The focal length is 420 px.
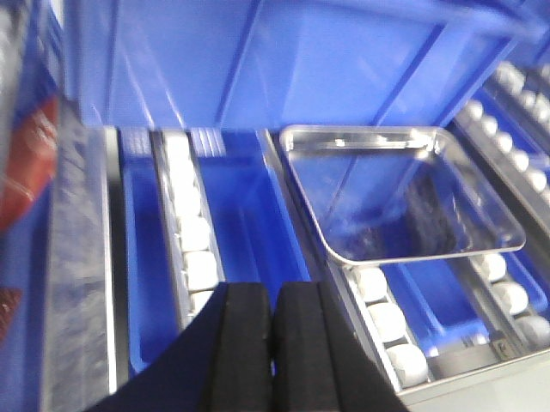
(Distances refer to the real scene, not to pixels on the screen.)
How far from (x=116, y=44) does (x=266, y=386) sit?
12.54 inches

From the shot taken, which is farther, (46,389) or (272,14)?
(272,14)

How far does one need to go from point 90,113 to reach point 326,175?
26.5 cm

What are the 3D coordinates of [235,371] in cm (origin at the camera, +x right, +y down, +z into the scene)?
(-0.5, 3.4, 7.8)

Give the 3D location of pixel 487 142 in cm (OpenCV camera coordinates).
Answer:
(31.6, -6.3, 60.7)

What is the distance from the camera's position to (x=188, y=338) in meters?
0.087

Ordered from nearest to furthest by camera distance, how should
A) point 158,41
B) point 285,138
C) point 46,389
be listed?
point 46,389
point 158,41
point 285,138

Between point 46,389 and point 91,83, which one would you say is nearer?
point 46,389

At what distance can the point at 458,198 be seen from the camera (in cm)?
51.8

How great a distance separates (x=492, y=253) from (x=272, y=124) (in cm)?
26.7

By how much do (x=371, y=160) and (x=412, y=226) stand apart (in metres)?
0.092

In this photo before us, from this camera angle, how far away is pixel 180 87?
1.261 ft

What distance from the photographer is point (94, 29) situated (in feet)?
1.058

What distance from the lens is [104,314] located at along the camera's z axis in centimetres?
27.4

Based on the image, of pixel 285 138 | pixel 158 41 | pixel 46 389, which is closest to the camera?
pixel 46 389

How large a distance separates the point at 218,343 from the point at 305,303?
0.080 ft

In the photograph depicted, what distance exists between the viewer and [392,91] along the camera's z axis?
0.477m

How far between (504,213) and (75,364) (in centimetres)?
44.8

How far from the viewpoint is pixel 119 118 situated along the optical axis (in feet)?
1.293

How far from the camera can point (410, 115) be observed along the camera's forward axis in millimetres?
527

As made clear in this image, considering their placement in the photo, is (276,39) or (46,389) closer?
(46,389)

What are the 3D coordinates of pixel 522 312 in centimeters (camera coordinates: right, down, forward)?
(25.6, 12.5, 42.4)

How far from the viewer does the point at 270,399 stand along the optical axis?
7.4 cm
